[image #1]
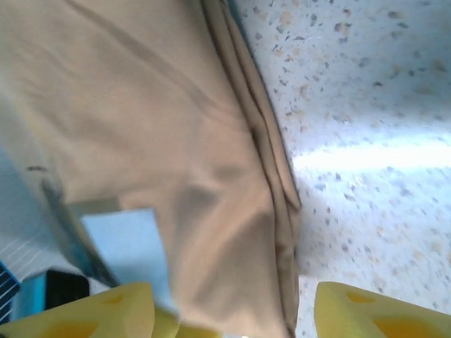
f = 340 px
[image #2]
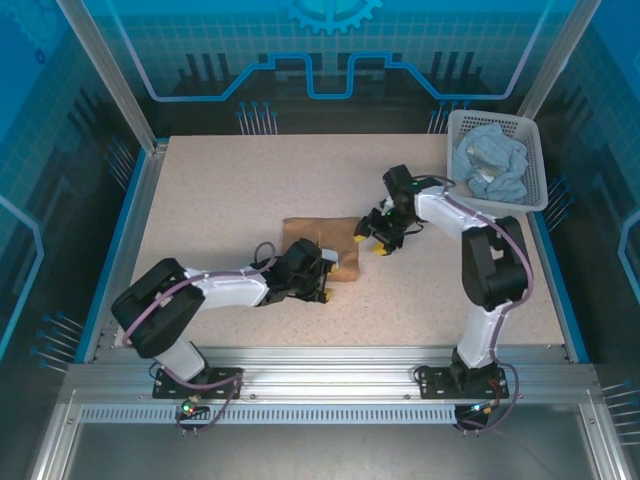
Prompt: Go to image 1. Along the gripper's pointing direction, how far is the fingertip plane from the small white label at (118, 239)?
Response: The remaining forward travel before the fingers are even with the small white label at (118, 239) is 2.7 in.

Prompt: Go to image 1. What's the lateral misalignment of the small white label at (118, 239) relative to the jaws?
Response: Measured sideways from the fingers, the position of the small white label at (118, 239) is 2.2 in to the left.

